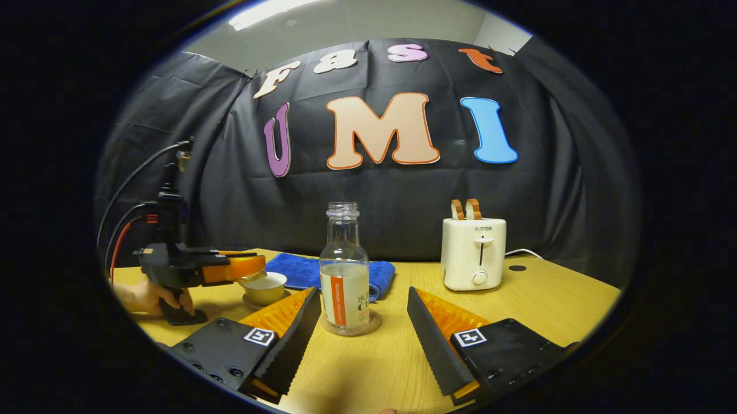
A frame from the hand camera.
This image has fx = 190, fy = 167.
Query: Any idea how far the point at (464, 233) is from the pale teacup located at (266, 287)?
(A) 28.7in
(B) 14.6in
(C) 56.3in
(D) 110.6in
Result: (B) 14.6in
Query: How far from the point at (353, 131) is the white toaster located at (473, 253)?
(A) 6.9in
(B) 21.7in
(C) 12.2in
(D) 3.9in
Result: (B) 21.7in
Query: Depth check: is the white toaster located at (473, 253) in front of the pale teacup located at (266, 287) from the camera's point of view?
(A) Yes
(B) No
Result: (B) No
Query: Report the point-to-point distance between the point at (430, 189) and the round coaster located at (371, 325).
(A) 67.6in
(B) 43.5in
(C) 28.0in
(D) 18.0in
Result: (D) 18.0in
Query: So how far away from us is the point at (353, 131) in this picture?
(A) 22.8in
(B) 13.9in
Result: (A) 22.8in
Query: I want to know how far the round coaster located at (371, 325) is from the camera.
(A) 4.4in
(B) 9.2in
Result: (B) 9.2in
Query: is the camera less than 40in away from the point at (430, 189)
(A) No
(B) Yes
Result: (B) Yes
